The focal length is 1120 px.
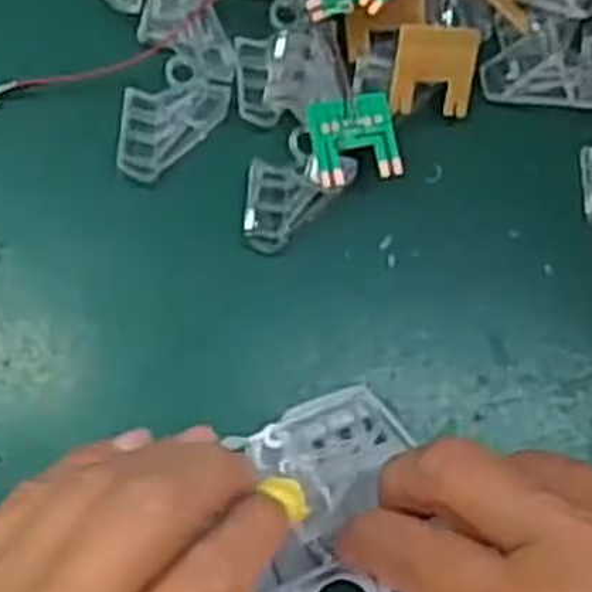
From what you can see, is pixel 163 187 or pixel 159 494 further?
pixel 163 187

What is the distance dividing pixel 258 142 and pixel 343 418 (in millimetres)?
88

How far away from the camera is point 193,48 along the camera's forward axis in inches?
13.40

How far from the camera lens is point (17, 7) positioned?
1.125 feet

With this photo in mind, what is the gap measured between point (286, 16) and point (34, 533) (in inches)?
7.22

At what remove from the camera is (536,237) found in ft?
1.149

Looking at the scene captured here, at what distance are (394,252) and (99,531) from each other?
0.147 meters

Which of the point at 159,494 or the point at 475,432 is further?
the point at 475,432

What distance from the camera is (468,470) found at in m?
0.265

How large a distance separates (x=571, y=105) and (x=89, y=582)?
0.220 m

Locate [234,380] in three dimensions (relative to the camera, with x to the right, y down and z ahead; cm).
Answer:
(-1.9, 2.5, 33.4)

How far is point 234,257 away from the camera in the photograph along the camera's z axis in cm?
33.8

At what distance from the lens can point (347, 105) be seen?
13.14 inches

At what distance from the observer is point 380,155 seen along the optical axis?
0.333 m

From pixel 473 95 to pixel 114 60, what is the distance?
11.0 centimetres

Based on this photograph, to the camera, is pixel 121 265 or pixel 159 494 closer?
pixel 159 494

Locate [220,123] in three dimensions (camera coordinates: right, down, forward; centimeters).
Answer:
(-2.3, -5.2, 34.0)

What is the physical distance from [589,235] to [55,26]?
17.6 cm

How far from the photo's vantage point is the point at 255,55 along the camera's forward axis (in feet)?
1.126

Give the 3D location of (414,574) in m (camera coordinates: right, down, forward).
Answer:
(0.028, 0.066, 0.263)

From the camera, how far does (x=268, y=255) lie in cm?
34.0
